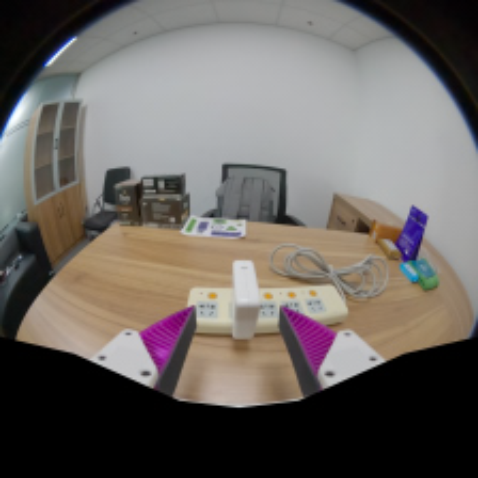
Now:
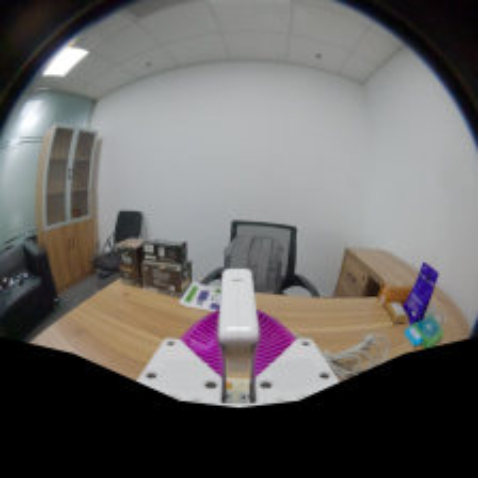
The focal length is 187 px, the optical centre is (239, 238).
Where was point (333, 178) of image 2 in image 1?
[322, 128]
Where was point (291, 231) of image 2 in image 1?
[281, 173]
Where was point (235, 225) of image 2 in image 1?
[226, 167]
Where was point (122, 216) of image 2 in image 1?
[110, 175]
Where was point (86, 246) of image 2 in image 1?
[75, 212]
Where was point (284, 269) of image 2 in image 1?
[276, 209]
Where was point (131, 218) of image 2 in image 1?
[119, 175]
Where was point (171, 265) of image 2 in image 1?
[171, 196]
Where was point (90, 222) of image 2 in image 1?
[78, 187]
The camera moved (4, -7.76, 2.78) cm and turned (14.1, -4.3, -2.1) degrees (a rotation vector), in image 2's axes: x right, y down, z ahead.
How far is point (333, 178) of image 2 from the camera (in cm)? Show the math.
Same point in image 1: (322, 128)
Lens distortion: too large to triangulate
Estimated depth ≈ 146.2 cm
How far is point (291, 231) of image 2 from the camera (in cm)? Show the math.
Same point in image 1: (281, 173)
Lens distortion: small
With the camera's turn undone = (281, 173) rotated by (-14.1, 4.3, 2.1) degrees = (295, 222)
Shift in y = 222 - 231 = -9 px, too small to triangulate
Estimated depth ≈ 113.3 cm
